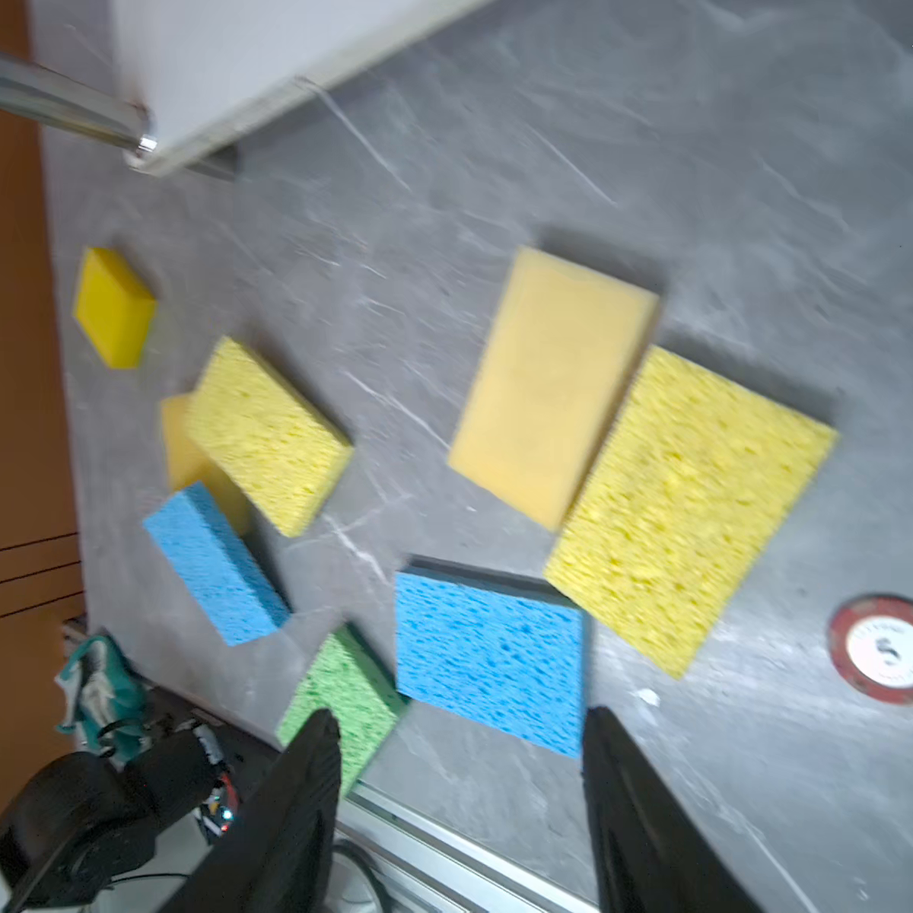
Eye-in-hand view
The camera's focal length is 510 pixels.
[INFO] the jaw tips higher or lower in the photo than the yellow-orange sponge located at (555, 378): lower
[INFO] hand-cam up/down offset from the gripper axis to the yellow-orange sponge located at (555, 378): 3 millimetres up
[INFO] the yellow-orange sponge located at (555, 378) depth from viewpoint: 246 millimetres
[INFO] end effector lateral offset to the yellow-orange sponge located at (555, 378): 48 millimetres right
